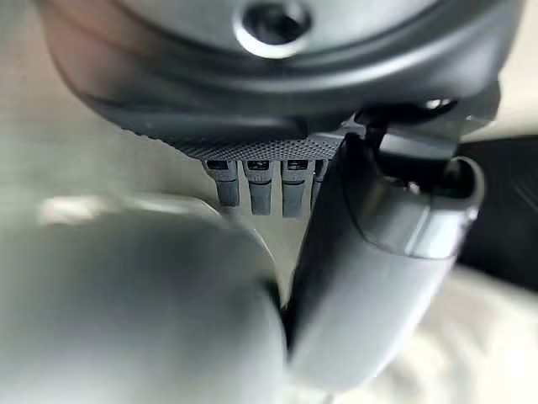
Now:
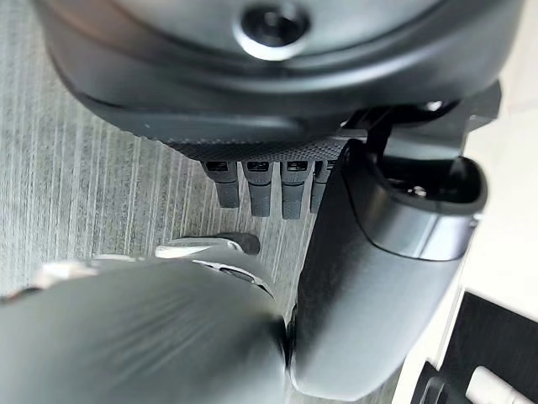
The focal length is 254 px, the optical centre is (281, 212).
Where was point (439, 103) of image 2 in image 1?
on the gripper
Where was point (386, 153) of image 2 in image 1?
on the gripper
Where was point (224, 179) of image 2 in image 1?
on the gripper
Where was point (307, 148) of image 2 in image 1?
on the gripper
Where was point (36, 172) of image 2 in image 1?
out of view
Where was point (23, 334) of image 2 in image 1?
out of view
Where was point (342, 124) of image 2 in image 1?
on the gripper
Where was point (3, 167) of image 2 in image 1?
out of view
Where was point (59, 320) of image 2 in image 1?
out of view
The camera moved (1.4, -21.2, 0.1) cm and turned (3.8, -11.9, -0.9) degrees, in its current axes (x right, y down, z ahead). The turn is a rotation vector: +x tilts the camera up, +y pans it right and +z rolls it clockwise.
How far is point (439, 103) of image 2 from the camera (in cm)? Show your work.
Same point in image 1: it moves with the camera, so can't triangulate
Depth ≈ 5.4 cm
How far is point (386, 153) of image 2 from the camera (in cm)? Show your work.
Same point in image 1: it moves with the camera, so can't triangulate
Depth ≈ 5.8 cm
